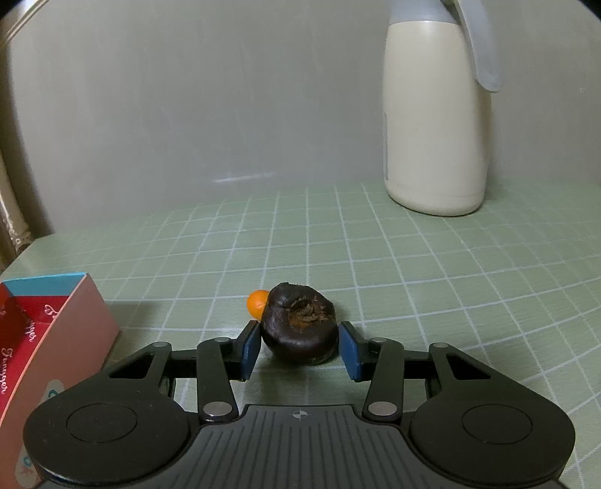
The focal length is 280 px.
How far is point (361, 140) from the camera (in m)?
0.356
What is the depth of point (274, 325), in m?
0.145
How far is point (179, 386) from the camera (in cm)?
14.8
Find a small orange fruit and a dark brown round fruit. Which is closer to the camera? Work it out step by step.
Small orange fruit: at (257, 299), depth ≈ 18.3 cm
Dark brown round fruit: at (299, 328), depth ≈ 14.3 cm
Compare the depths: 14.3 < 18.3
Closer: dark brown round fruit
